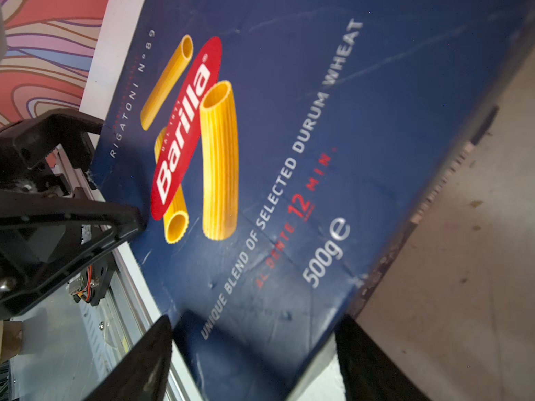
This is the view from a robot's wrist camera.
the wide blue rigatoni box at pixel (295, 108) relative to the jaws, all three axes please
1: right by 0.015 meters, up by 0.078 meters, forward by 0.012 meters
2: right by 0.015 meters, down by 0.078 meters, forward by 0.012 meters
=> 1
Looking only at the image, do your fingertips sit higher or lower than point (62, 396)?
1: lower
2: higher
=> 2
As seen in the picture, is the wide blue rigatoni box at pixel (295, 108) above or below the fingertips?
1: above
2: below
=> 1
